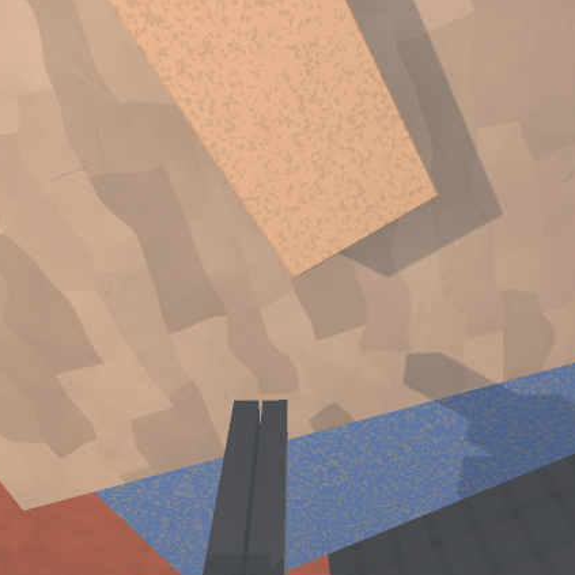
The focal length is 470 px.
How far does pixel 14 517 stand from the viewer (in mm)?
1214

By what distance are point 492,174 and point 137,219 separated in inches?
6.28

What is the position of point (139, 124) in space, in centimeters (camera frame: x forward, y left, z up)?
(19.3, 6.1, 6.7)

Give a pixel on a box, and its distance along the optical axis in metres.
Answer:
(277, 80), 0.133 metres

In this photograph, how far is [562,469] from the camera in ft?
1.737

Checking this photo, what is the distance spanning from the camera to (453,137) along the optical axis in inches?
7.82

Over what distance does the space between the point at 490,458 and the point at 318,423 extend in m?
0.109

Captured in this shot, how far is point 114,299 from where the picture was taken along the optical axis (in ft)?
0.739

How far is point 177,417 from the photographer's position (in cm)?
25.6

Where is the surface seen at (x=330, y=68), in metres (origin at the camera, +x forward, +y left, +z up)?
(0.132, -0.012, 0.062)

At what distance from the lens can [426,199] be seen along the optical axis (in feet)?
0.488

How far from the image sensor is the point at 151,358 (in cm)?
24.0

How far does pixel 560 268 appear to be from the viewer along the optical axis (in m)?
0.226
